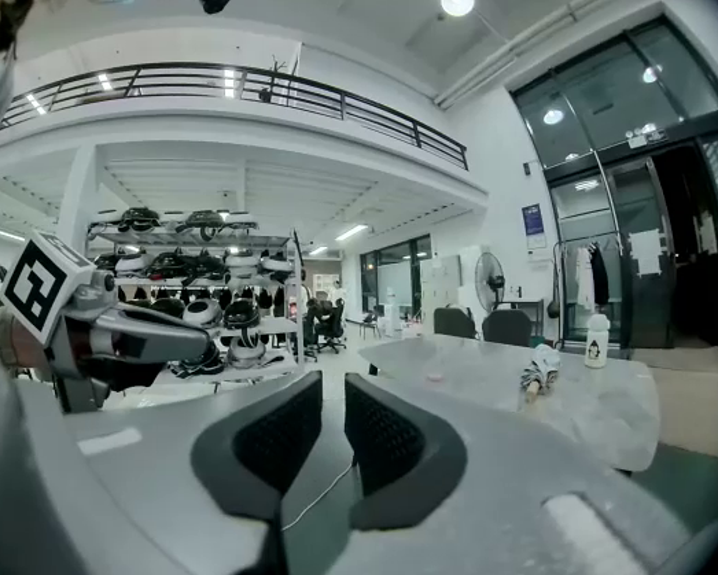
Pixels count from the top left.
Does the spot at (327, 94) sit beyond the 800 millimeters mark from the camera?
Yes
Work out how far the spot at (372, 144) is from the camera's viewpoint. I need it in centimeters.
196.1
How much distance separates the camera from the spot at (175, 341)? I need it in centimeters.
13.7
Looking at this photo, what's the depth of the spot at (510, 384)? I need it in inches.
22.6
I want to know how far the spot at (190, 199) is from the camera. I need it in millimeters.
2456
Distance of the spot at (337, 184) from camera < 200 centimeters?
No
